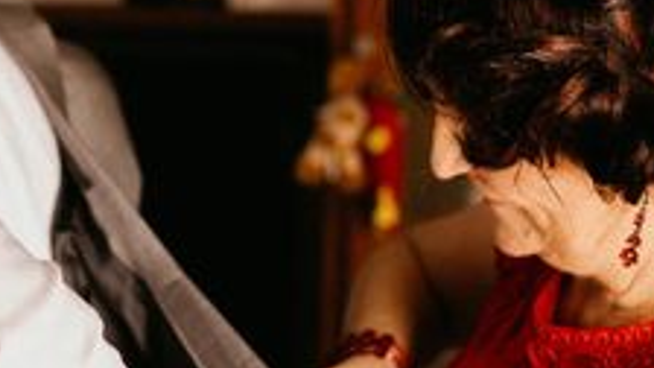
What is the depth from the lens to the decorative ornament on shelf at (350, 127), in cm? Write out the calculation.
Edge pixels: (371, 48), (372, 231)
Physical span across the line of sight ≈ 26.4 cm
Apparent span = √((372 - 371)² + (231 - 48)²) = 183 px
Focal length ≈ 1620 px
Depth = focal length · physical span / apparent span = 1620 · 26.4 / 183 = 233.7 cm
